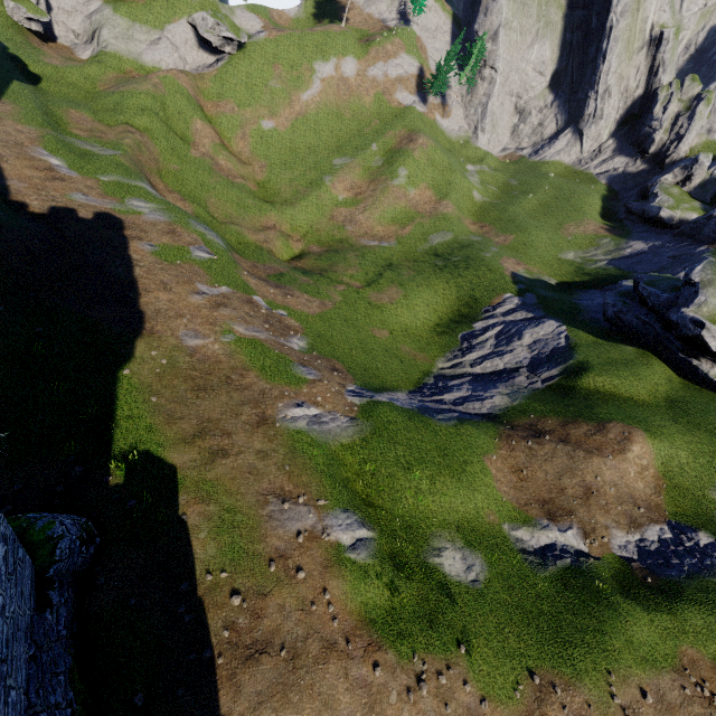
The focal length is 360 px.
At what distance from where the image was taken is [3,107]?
3008 centimetres

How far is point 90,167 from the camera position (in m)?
29.7

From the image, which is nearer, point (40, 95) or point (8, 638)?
point (8, 638)

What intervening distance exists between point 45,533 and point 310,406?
41.5 feet

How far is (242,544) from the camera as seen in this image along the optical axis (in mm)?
13523

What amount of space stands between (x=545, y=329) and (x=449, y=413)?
49.6 ft

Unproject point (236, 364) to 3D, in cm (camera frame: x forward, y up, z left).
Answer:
(2112, -36, 716)

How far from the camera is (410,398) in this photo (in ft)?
87.6

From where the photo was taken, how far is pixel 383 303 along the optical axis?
37.3 meters

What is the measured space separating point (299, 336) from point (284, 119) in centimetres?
4184

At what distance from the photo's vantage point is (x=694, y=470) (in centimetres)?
2169

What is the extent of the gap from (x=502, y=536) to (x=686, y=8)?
353 feet

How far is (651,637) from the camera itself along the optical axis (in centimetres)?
1462

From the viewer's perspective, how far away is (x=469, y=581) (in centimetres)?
1562

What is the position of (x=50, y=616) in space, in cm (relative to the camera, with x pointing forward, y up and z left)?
(892, -645, 765)

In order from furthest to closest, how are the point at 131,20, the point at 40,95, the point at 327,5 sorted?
the point at 327,5
the point at 131,20
the point at 40,95

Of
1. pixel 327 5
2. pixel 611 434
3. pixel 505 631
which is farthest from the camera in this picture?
pixel 327 5

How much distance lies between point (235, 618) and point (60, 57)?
205 ft

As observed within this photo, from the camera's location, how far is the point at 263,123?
50750mm

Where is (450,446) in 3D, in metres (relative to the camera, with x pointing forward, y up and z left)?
(21.00, -5.22, -5.41)

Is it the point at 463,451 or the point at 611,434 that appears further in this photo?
the point at 611,434

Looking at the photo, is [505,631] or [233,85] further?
[233,85]

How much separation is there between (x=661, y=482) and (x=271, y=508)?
75.7ft
